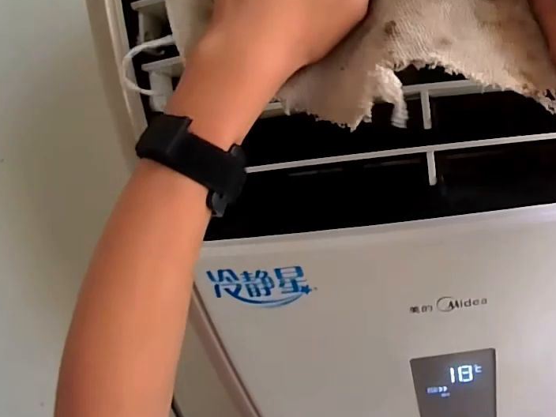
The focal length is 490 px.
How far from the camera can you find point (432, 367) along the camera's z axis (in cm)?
41.0

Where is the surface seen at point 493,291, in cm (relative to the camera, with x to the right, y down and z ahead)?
(17.1, 7.0, 35.9)

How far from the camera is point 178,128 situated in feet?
0.753

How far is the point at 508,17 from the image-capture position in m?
0.249

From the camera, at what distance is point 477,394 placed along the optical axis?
0.418 meters

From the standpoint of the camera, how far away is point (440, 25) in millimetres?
246

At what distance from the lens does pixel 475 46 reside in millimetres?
246

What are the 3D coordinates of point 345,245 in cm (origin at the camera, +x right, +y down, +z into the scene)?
(5.1, 2.8, 36.7)

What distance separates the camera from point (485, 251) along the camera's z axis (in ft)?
1.122

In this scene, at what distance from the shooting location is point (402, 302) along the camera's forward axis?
37.9 cm

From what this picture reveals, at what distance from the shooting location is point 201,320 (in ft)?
1.460
